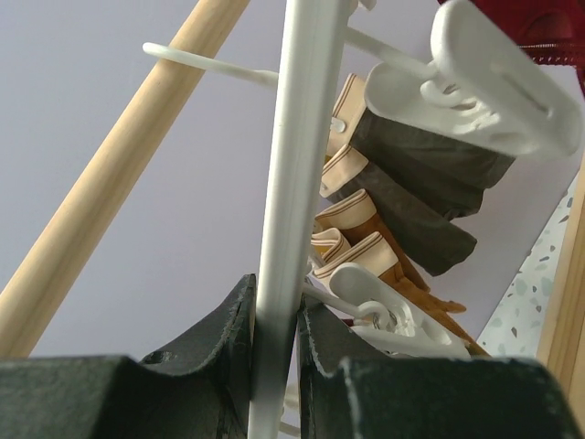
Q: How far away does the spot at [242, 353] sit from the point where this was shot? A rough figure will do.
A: Around 9 centimetres.
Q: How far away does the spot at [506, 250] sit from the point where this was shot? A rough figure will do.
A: Around 60 centimetres.
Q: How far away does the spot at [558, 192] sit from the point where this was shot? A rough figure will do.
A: Around 60 centimetres.
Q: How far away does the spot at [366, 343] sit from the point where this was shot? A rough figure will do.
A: Around 8 centimetres.
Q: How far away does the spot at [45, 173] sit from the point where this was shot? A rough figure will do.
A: Around 47 centimetres.
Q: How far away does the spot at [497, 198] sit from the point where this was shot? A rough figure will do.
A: Around 58 centimetres.
